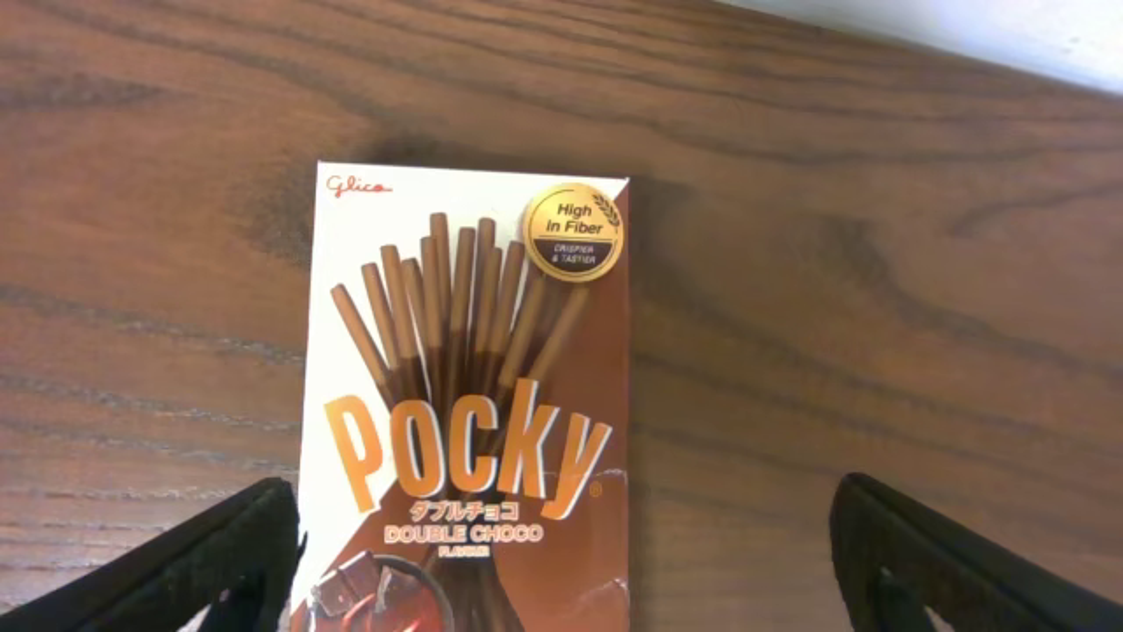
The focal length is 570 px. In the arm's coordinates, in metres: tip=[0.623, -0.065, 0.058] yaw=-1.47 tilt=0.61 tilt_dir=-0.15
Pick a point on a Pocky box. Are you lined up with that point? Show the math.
Pocky box: at (467, 422)
Going straight down, the gripper lands at: (528, 490)
Offset right in the picture ≈ -0.015 m
Offset up in the picture ≈ 0.016 m
Picture right, in the arm's axes = (cos(yaw), sin(yaw)) = (cos(-1.47), sin(-1.47)) = (0.101, -0.995)
Picture up, in the arm's axes = (-sin(yaw), cos(yaw)) = (0.995, 0.101)
Move = offset right × picture right + offset up × picture up = -0.015 × (0.101, -0.995) + 0.016 × (0.995, 0.101) = (0.014, 0.017) m
Target = tip + move = (0.623, -0.065) + (0.014, 0.017) = (0.637, -0.048) m
Distance to move = √(0.014² + 0.017²) = 0.022 m
Lined up (within 0.02 m)? 0.022 ≥ 0.02, so no
